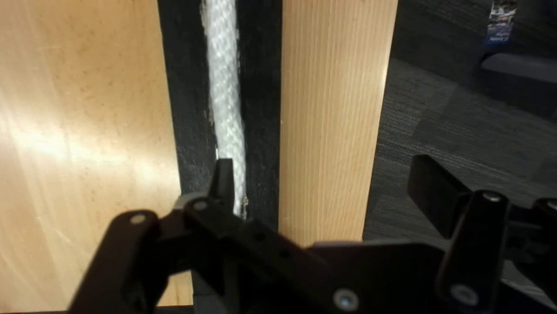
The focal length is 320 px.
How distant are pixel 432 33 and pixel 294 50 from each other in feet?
3.442

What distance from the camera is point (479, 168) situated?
1.331m

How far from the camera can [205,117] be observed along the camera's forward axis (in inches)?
7.76

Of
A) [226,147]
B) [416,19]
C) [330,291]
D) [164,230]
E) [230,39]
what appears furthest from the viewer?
[416,19]

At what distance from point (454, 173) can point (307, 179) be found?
1.263m

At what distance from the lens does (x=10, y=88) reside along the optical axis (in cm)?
23.5

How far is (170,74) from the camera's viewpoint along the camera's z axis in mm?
186

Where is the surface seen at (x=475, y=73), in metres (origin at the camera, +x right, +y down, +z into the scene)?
(0.712, -0.309, 1.162)

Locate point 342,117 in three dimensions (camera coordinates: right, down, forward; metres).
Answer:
(0.052, -0.034, 0.264)

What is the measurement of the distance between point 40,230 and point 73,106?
0.124 m

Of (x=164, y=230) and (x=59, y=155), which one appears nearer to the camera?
(x=164, y=230)

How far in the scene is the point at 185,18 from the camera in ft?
0.569

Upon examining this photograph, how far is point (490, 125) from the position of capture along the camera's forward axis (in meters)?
1.250

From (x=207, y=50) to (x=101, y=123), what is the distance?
126 mm

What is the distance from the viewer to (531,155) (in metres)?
1.314

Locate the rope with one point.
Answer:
(226,95)

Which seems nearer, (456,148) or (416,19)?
(416,19)

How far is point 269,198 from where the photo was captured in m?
0.224
